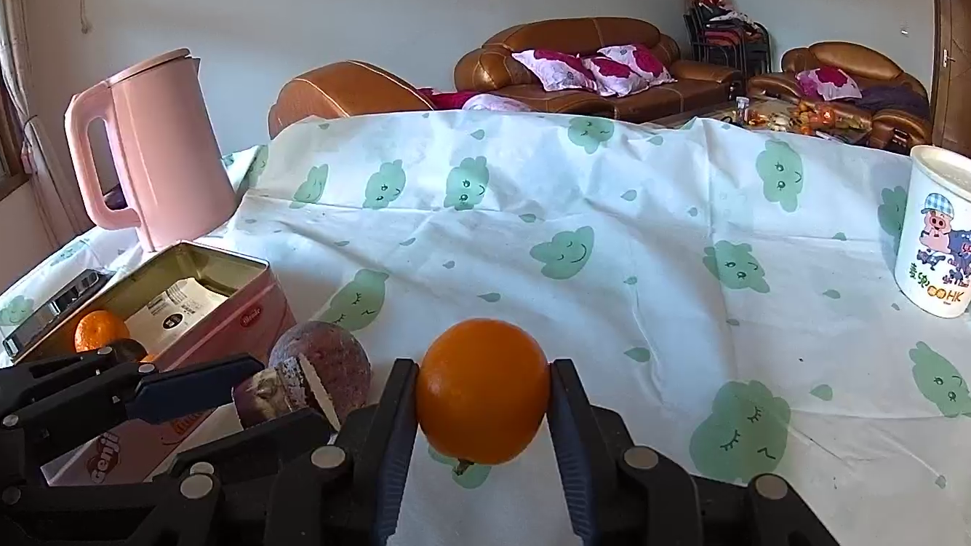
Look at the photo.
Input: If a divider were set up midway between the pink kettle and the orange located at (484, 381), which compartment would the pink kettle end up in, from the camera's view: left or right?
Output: left
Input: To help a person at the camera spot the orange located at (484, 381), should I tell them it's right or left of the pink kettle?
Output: right
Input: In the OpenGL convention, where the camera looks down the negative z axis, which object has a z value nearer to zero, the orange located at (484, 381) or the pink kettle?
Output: the orange
